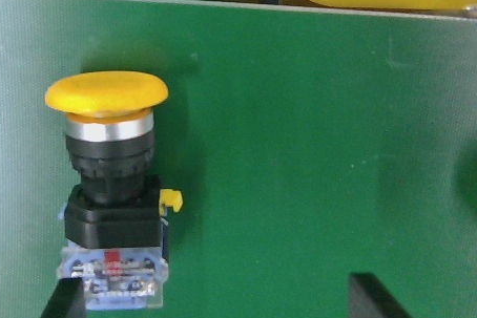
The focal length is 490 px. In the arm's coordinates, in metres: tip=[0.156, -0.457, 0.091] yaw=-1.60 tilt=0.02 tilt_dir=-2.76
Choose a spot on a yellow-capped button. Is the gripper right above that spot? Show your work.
Yellow-capped button: at (99, 94)
Spot straight below the gripper: (207, 255)
Error right in the image ≈ -0.035 m
Error up in the image ≈ 0.065 m
Image right, in the arm's axes = (cos(yaw), sin(yaw)) = (cos(-1.60), sin(-1.60)) = (-0.029, -1.000)
Image up, in the arm's axes = (-sin(yaw), cos(yaw)) = (1.000, -0.029)
Move = error right × image right + error up × image up = -0.035 × (-0.029, -1.000) + 0.065 × (1.000, -0.029) = (0.066, 0.033) m
New position = tip + move = (0.156, -0.457) + (0.066, 0.033) = (0.222, -0.424) m
Length of the move = √(0.066² + 0.033²) = 0.074 m
Lined up (within 0.02 m)? 0.074 ≥ 0.02, so no
